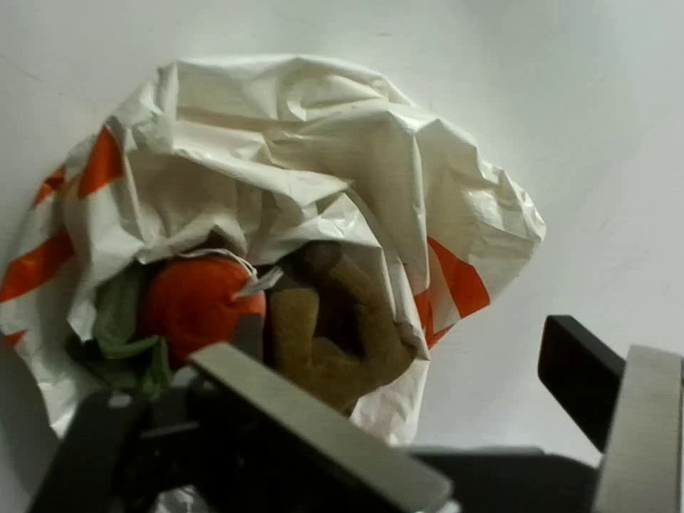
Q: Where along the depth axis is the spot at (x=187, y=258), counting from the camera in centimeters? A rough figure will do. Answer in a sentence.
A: The spot at (x=187, y=258) lies at roughly 30 cm from the camera.
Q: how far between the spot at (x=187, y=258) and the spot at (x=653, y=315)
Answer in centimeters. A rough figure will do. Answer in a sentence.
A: The segment joining the spot at (x=187, y=258) and the spot at (x=653, y=315) has a length of 38 cm.
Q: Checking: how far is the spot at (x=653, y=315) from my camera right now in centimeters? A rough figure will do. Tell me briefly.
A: The depth of the spot at (x=653, y=315) is 45 cm.
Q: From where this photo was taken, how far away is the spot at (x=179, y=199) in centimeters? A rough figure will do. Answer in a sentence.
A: The camera sees the spot at (x=179, y=199) at a depth of 29 cm.
